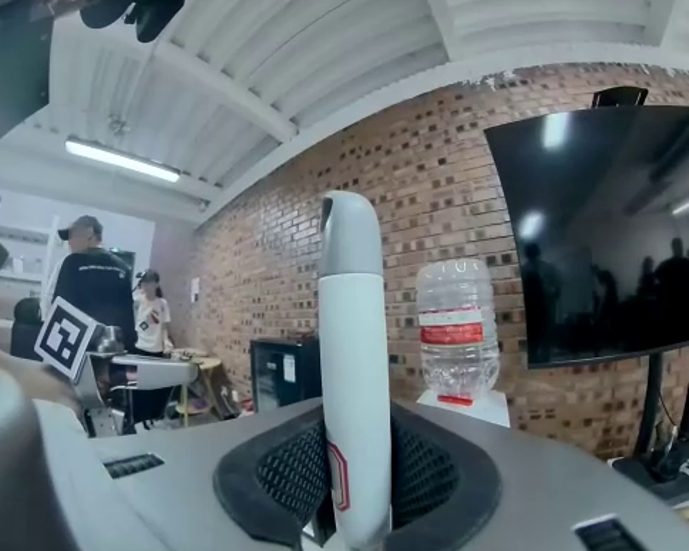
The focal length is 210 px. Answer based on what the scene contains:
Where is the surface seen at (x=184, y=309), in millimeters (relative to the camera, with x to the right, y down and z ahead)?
(-2558, 525, 3013)

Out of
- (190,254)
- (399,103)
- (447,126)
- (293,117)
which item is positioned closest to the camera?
(447,126)

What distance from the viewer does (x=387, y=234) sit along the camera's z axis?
1151 millimetres

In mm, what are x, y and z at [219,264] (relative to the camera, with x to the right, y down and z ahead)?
(-1436, -136, 2321)

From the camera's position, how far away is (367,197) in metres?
1.258

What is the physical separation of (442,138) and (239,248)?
197.0 cm

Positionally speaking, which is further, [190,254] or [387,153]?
[190,254]

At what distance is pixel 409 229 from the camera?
108.2cm

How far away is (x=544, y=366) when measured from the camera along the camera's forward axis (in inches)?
15.59

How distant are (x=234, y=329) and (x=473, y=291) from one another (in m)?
2.088

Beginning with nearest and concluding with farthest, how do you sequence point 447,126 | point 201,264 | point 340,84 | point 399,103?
point 447,126 < point 399,103 < point 340,84 < point 201,264

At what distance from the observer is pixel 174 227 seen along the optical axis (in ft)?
11.169

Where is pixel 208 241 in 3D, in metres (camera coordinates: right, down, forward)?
(-1.816, -0.461, 2.636)

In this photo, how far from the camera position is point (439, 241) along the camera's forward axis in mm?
984

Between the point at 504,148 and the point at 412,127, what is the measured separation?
0.829 m

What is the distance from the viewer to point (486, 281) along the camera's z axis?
0.583m

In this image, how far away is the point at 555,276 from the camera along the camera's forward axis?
0.407 metres

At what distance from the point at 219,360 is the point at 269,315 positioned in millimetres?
1097

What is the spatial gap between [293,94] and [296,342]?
2.003 m

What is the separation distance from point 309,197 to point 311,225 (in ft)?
0.780

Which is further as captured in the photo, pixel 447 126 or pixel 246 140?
pixel 246 140

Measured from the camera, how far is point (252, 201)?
6.764ft

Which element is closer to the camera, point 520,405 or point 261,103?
point 520,405
